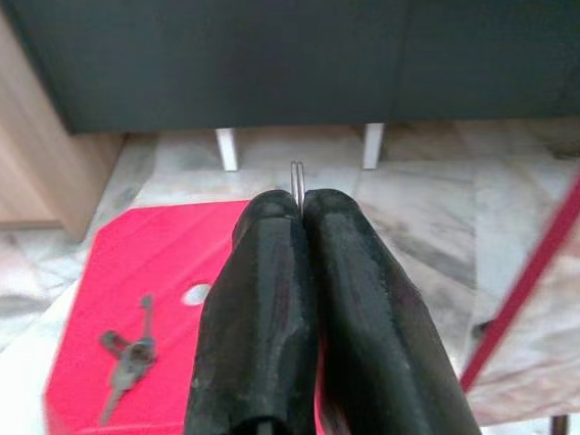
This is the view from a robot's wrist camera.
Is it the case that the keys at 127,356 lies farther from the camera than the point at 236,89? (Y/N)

N.

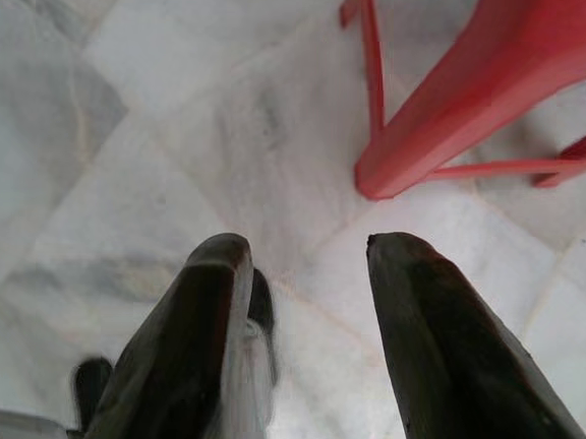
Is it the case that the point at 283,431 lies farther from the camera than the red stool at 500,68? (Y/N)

Y.

